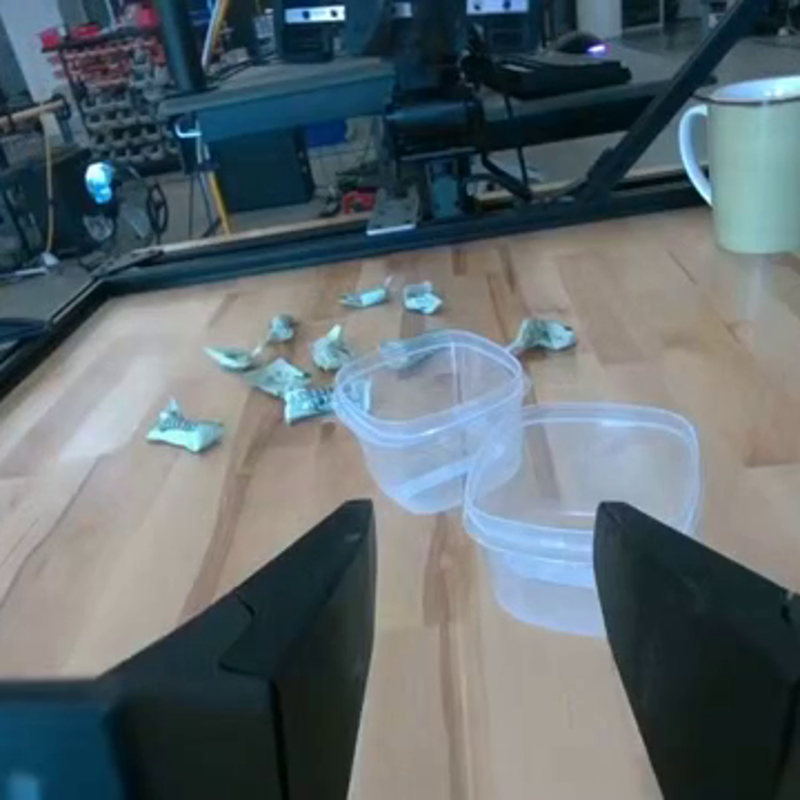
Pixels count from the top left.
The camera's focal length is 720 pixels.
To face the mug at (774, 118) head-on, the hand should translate 19.9 cm to the right and 7.2 cm up.
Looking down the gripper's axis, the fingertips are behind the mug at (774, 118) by 36.5 cm.
